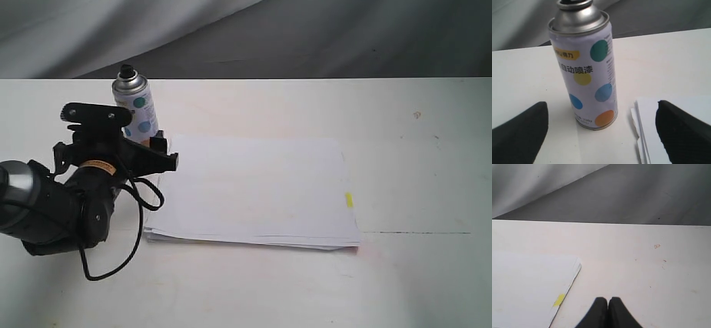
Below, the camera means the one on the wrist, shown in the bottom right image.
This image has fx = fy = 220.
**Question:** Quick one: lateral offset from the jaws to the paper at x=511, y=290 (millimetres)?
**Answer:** left: 170

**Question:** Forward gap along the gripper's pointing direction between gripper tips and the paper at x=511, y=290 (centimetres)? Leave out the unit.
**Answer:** 26.6

